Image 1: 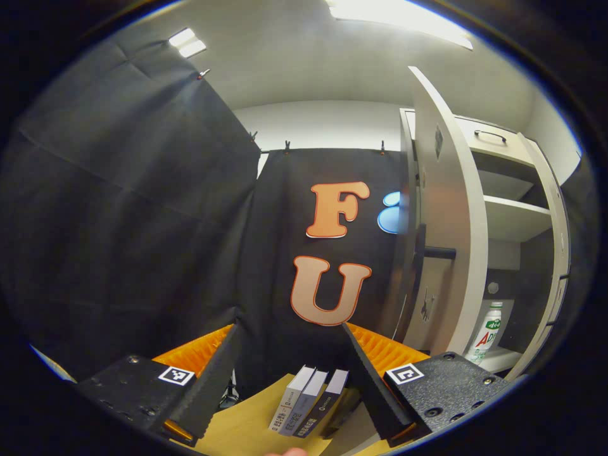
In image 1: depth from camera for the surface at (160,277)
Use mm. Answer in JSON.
{"result_mm": 472}
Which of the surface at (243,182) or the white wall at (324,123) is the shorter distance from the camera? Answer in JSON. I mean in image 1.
{"result": "surface at (243,182)"}
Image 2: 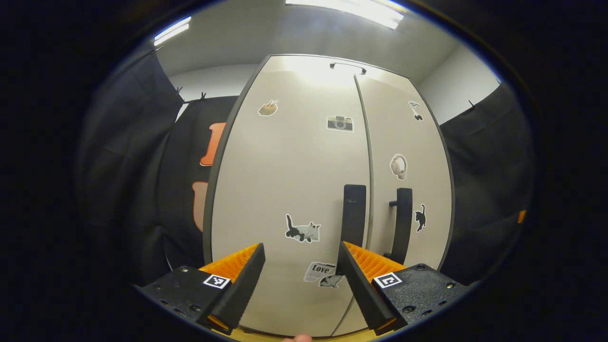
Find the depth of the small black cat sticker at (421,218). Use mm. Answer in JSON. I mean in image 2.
{"result_mm": 194}
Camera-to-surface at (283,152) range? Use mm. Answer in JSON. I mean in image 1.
{"result_mm": 1125}
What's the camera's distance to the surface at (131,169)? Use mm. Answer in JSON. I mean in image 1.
{"result_mm": 353}
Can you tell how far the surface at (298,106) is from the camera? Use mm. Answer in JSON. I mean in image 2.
{"result_mm": 265}
